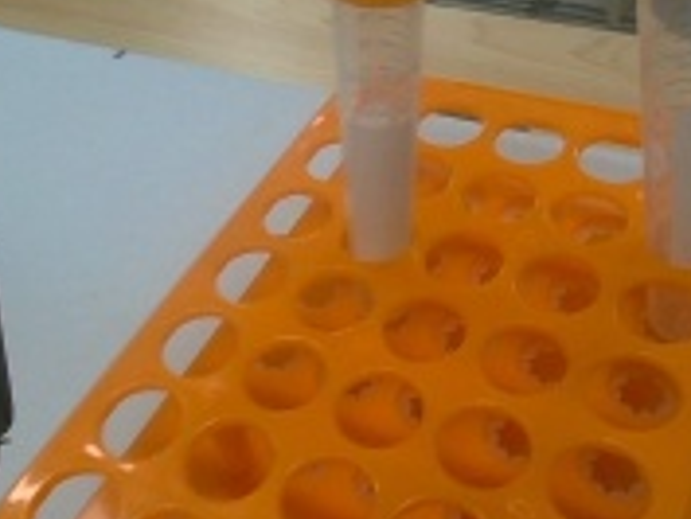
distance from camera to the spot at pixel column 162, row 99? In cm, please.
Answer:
Around 34.6 cm.
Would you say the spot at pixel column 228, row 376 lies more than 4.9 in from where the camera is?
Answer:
Yep
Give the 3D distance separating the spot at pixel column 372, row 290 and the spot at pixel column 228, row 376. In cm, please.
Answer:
It comes to 3.9 cm.
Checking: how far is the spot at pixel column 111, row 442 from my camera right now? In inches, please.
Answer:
Somewhere near 7.2 in.
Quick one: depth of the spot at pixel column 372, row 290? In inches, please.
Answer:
I'd say 7.7 in.
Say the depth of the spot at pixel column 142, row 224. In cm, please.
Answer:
About 29.5 cm from the camera.
